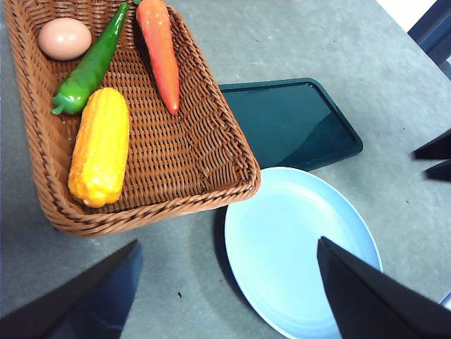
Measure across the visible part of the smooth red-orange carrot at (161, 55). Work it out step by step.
Physical size: about 3.1 cm
Edges: (150, 59), (173, 52)
Size in pixels = sqrt((173 - 150)^2 + (59 - 52)^2) = 24 px
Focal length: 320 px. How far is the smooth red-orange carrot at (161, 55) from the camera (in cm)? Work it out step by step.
Distance = focal length * physical size / size in pixels = 320 * 3.1 / 24 = 41.3 cm
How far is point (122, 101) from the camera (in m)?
0.331
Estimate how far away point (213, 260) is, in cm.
33.1
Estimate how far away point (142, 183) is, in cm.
33.5
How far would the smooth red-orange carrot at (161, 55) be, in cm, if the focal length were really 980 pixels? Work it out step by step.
Distance = focal length * physical size / size in pixels = 980 * 3.1 / 24 = 126.6 cm
